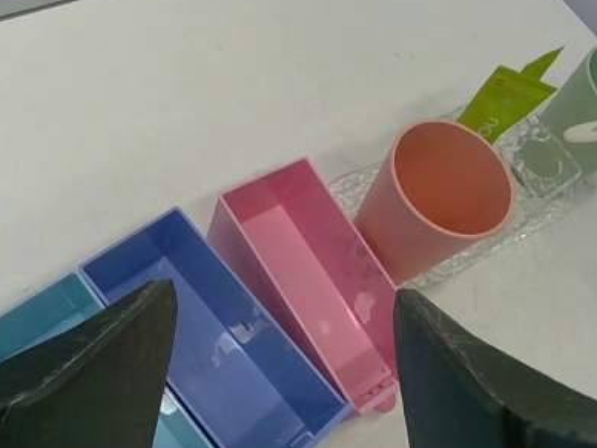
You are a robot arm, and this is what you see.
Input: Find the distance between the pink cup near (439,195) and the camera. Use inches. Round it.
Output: 18 in
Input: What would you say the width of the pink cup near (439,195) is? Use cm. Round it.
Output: 11 cm
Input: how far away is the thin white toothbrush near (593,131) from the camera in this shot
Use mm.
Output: 452 mm
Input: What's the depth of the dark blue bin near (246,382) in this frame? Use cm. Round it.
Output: 42 cm
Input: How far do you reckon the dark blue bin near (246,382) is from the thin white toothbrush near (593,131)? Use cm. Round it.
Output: 32 cm
